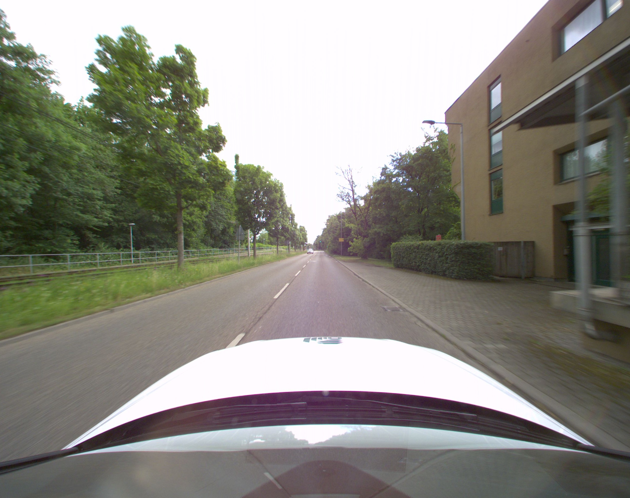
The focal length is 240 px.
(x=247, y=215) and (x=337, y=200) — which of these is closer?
(x=247, y=215)

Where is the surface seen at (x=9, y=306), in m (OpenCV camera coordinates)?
(-7.03, 1.32, 5.35)

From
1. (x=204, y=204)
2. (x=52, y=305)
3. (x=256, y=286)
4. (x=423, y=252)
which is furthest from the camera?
(x=423, y=252)

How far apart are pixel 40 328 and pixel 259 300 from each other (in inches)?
168

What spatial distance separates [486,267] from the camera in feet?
36.3

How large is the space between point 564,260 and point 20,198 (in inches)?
1182

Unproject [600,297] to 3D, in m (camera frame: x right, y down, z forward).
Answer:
(3.84, 0.68, 3.21)

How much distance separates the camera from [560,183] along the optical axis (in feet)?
34.7

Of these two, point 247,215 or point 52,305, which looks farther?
point 247,215

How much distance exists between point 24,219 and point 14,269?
543 cm

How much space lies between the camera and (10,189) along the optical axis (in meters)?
13.4

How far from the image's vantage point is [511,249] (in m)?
11.8

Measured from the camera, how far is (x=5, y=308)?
5133 mm

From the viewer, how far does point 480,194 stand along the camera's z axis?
15.9 m

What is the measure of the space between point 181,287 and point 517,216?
1681cm

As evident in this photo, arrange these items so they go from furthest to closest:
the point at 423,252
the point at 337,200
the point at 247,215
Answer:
1. the point at 337,200
2. the point at 247,215
3. the point at 423,252

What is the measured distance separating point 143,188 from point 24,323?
22.7 feet

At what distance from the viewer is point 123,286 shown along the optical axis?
693cm

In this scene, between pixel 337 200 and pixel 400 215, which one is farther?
pixel 337 200

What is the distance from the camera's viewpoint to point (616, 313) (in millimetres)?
2908

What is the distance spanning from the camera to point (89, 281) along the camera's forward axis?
7247 mm

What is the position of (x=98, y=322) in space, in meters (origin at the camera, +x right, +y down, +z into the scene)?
(-4.62, 1.54, 4.92)

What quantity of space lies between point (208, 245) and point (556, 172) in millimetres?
45651
